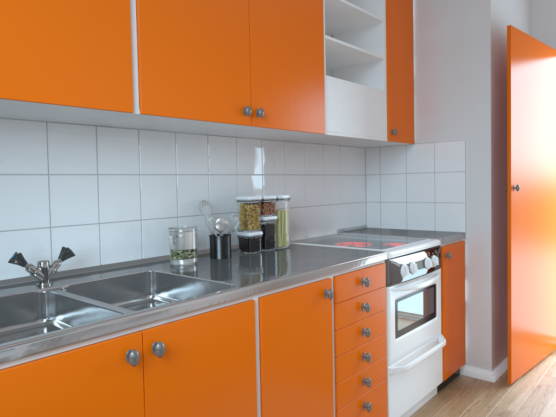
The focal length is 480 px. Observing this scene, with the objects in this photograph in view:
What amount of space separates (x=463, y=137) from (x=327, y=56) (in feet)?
3.13

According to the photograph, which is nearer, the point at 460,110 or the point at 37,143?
the point at 37,143

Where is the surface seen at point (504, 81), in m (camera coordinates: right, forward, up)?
(1.47, 2.94, 0.74)

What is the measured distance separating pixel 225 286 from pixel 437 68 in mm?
2145

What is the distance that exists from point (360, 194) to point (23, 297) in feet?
7.53

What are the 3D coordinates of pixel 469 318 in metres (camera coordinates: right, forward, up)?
(1.23, 2.89, -0.69)

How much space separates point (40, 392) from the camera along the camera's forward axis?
3.33 ft

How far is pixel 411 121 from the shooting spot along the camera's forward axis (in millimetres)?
3021

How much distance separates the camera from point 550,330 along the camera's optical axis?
10.5ft

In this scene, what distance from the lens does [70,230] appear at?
1.75 meters

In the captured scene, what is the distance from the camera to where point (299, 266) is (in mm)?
1807

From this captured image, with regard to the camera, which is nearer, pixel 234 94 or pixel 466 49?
pixel 234 94

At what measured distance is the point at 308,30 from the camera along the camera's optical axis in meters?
2.22

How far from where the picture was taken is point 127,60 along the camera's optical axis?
152 centimetres

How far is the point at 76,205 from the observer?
69.7 inches

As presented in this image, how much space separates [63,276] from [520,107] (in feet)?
8.41

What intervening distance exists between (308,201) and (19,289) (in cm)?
170

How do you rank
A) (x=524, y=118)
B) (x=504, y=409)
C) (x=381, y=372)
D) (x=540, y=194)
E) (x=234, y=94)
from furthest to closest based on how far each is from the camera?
(x=540, y=194) > (x=524, y=118) > (x=504, y=409) > (x=381, y=372) > (x=234, y=94)

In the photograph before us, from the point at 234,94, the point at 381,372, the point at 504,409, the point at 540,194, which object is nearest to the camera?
the point at 234,94

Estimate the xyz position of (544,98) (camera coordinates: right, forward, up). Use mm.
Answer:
(1778, 3047, 666)

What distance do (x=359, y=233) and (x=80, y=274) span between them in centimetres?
174

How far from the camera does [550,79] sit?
313 cm

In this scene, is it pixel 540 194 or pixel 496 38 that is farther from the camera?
pixel 540 194
